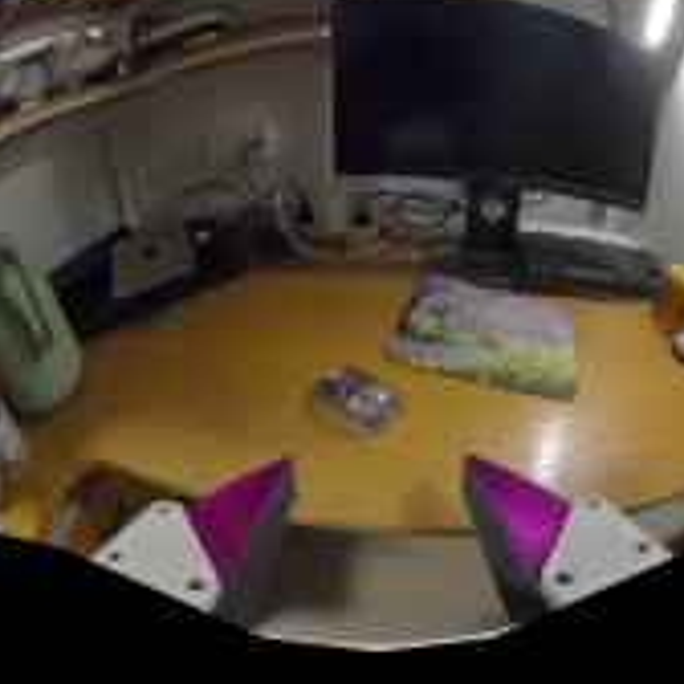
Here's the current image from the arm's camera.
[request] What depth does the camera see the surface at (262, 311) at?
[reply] Close to 563 millimetres.
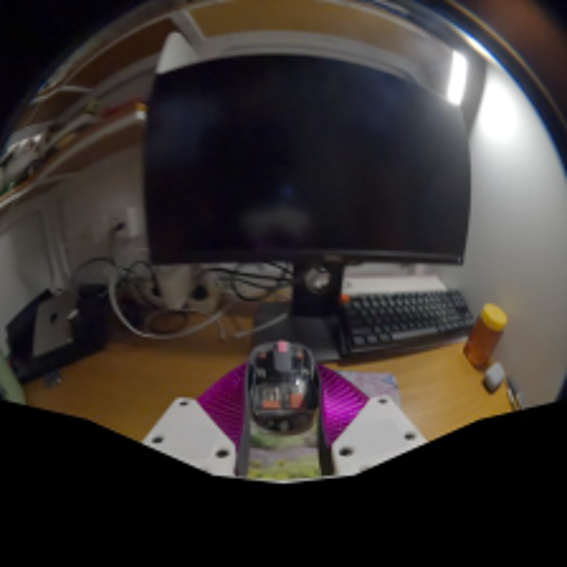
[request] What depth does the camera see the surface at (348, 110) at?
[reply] Close to 219 millimetres.
